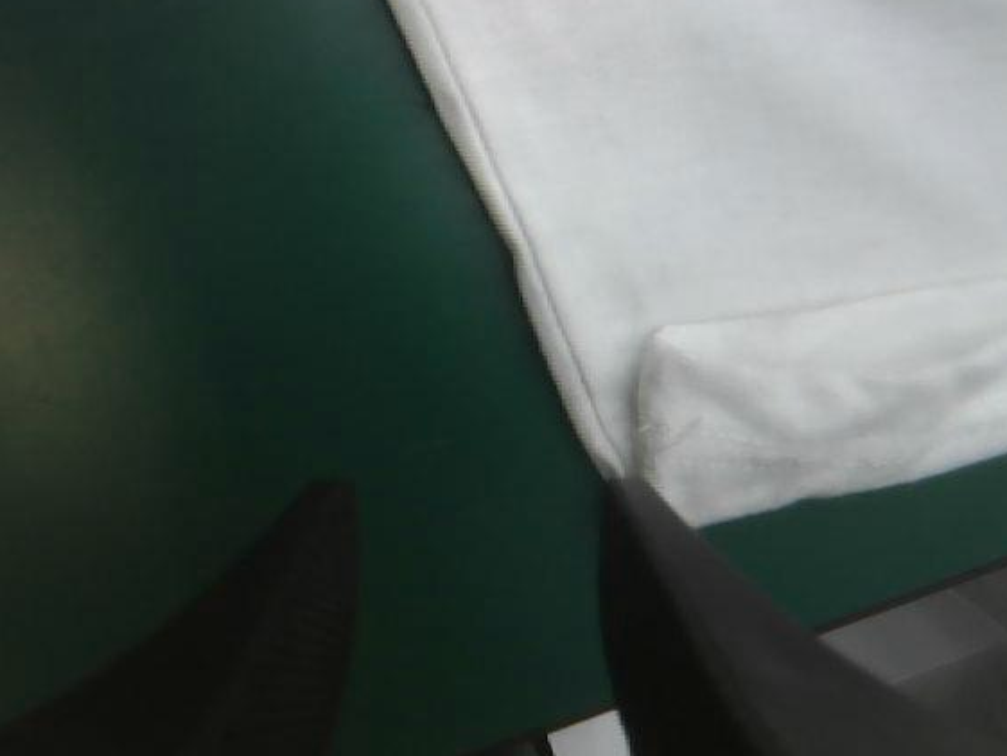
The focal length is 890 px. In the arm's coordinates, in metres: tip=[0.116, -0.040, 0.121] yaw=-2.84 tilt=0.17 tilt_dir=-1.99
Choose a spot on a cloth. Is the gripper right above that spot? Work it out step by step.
Cloth: pixel (758, 146)
Where the gripper would land: (457, 426)
Offset right in the image ≈ 0.057 m
Offset up in the image ≈ 0.048 m
Image right, in the arm's axes = (cos(yaw), sin(yaw)) = (cos(-2.84), sin(-2.84)) = (-0.955, -0.297)
Image up, in the arm's axes = (-sin(yaw), cos(yaw)) = (0.297, -0.955)
Move = offset right × image right + offset up × image up = 0.057 × (-0.955, -0.297) + 0.048 × (0.297, -0.955) = (-0.040, -0.063) m
New position = tip + move = (0.116, -0.040) + (-0.040, -0.063) = (0.076, -0.103) m
Length of the move = √((-0.040)² + (-0.063)²) = 0.075 m
Lined up (within 0.02 m)? 0.075 ≥ 0.02, so no
